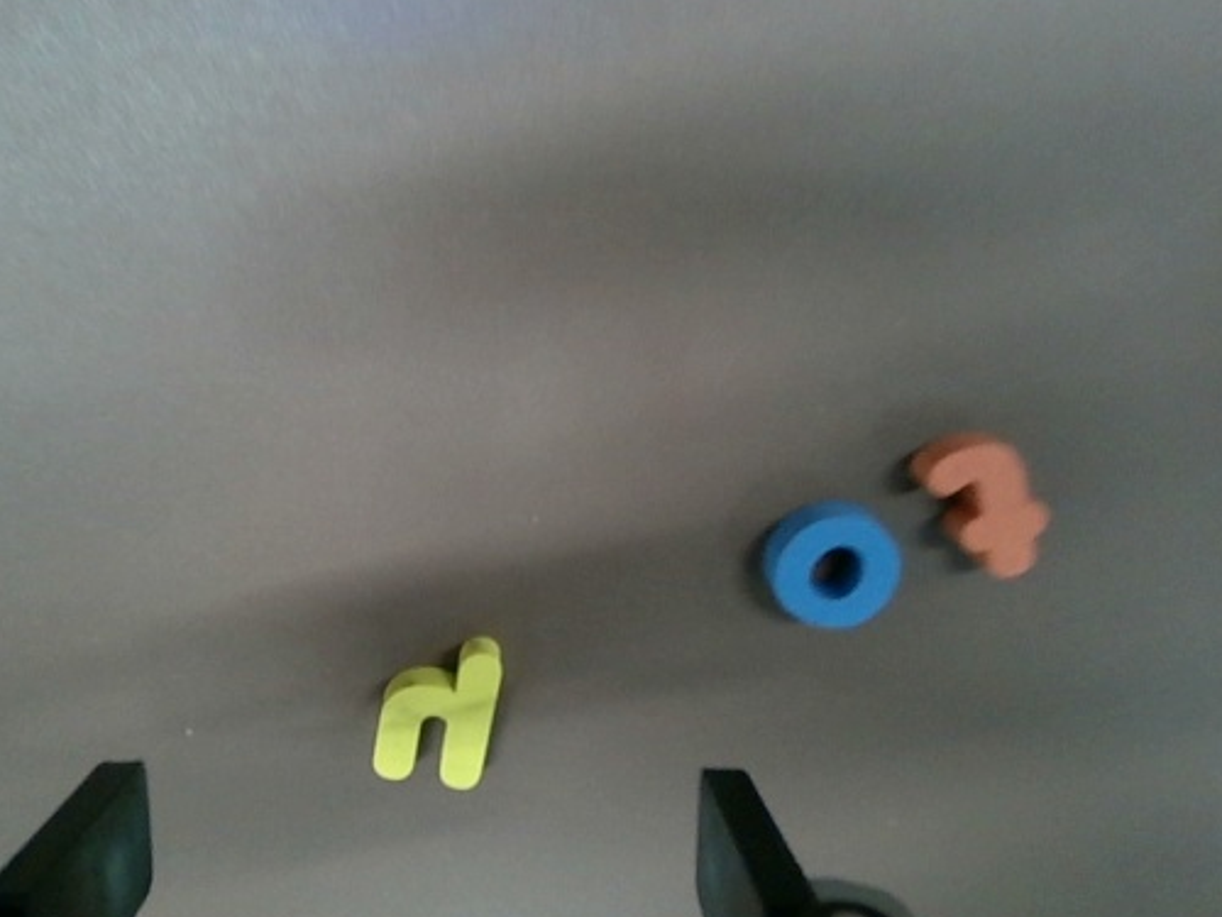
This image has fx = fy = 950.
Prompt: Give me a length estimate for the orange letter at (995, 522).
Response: around 0.032 m

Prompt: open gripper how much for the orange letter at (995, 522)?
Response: I'd say 0.018 m.

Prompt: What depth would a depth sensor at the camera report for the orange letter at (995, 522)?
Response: I'd estimate 0.184 m.

